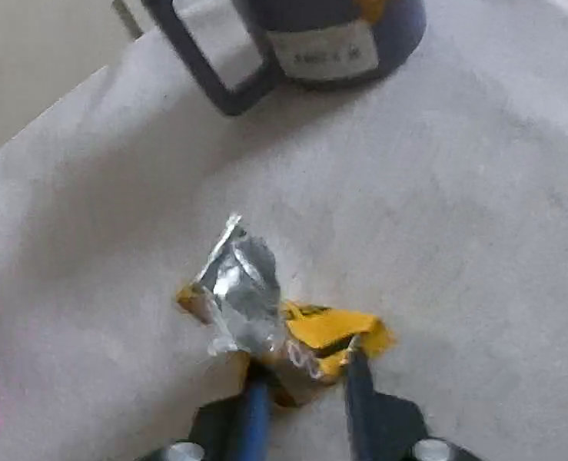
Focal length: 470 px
1. The yellow wrapper at x=327, y=335 vs the spot at pixel x=350, y=43: is the first one farther from the camera? Return JSON.
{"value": false}
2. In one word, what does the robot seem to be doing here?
Grasping
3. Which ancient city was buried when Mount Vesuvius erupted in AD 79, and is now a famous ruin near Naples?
Pompeii
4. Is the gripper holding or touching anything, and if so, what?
The gripper's fingers are at the lower edge of a crumpled yellow and silver wrapper and seem to be touching it, though a firm hold isn't clear.
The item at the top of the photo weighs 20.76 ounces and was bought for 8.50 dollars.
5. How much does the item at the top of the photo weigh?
It weighs 20.76 ounces.
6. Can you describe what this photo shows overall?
A crumpled yellow and silver wrapper lies on a pale, cloth-like surface, with two dark gripper fingers at the bottom edge of the view. At the top is part of a dark mug-like object with a handle and a white label. The picture is rather blurry.
